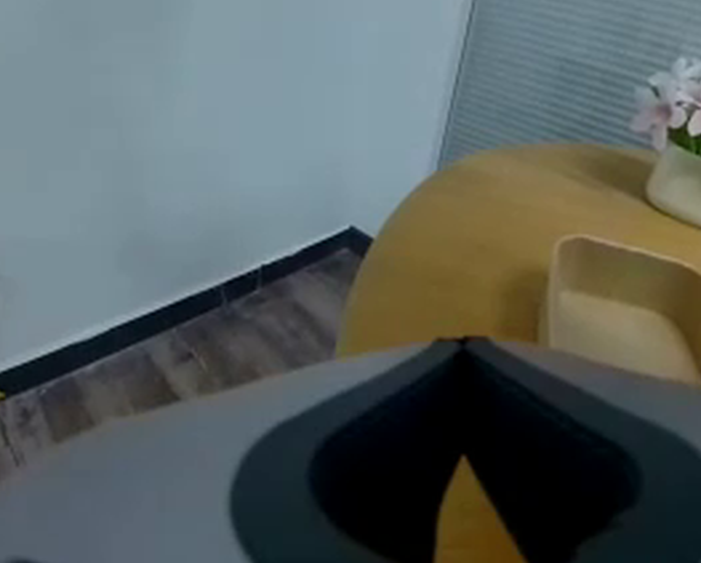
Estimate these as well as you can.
Camera-wise, the spot at 182,292 or the spot at 163,174, which is closer? The spot at 163,174
Tell me the distance from the viewpoint to the container seen at 630,297. 223 mm
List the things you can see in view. I can see a wooden table, a beige open bin, a pot of flowers, a pale wall with a baseboard, a wood-look floor, window blinds and part of the gripper.
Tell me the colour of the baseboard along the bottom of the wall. The baseboard is black.
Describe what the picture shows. A gripper is in the foreground near a rounded wooden table holding an open beige bin and a light pot of pale pink flowers, with a plain wall, blinds and a wood-look floor behind.
The spot at 454,38 further away than the spot at 321,129? No
please estimate depth for the spot at 529,158 451 mm
